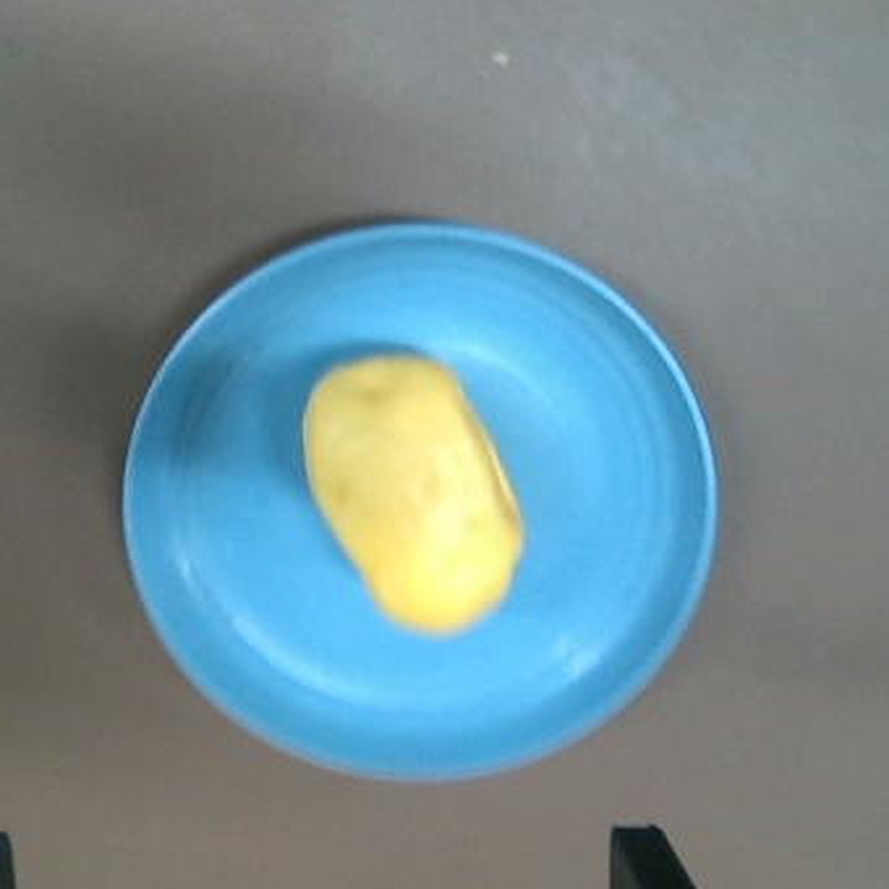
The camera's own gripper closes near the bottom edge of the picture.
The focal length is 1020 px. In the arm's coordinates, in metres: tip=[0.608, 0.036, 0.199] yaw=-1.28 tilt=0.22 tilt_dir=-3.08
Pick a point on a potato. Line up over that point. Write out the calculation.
Potato: pixel (417, 492)
Going straight down, the gripper lands at: (363, 521)
Offset right in the picture: about 0.016 m
Offset up in the picture: about 0.009 m
Picture right, in the arm's axes = (cos(yaw), sin(yaw)) = (cos(-1.28), sin(-1.28)) = (0.287, -0.958)
Picture up, in the arm's axes = (-sin(yaw), cos(yaw)) = (0.958, 0.287)
Move = offset right * picture right + offset up * picture up = 0.016 * (0.287, -0.958) + 0.009 * (0.958, 0.287) = (0.013, -0.013) m
Target = tip + move = (0.608, 0.036) + (0.013, -0.013) = (0.621, 0.023) m
Length of the move = sqrt(0.013^2 + (-0.013)^2) = 0.018 m
Lined up already (within 0.02 m)? 0.018 < 0.02, so yes
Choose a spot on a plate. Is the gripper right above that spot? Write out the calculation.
Plate: pixel (610, 453)
Going straight down, the gripper lands at: (363, 521)
Offset right in the picture: about 0.080 m
Offset up in the picture: about 0.007 m
Picture right, in the arm's axes = (cos(yaw), sin(yaw)) = (cos(-1.28), sin(-1.28)) = (0.287, -0.958)
Picture up, in the arm's axes = (-sin(yaw), cos(yaw)) = (0.958, 0.287)
Move = offset right * picture right + offset up * picture up = 0.080 * (0.287, -0.958) + 0.007 * (0.958, 0.287) = (0.030, -0.075) m
Target = tip + move = (0.608, 0.036) + (0.030, -0.075) = (0.638, -0.039) m
Length of the move = sqrt(0.030^2 + (-0.075)^2) = 0.081 m
Lined up (within 0.02 m)? 0.081 >= 0.02, so no
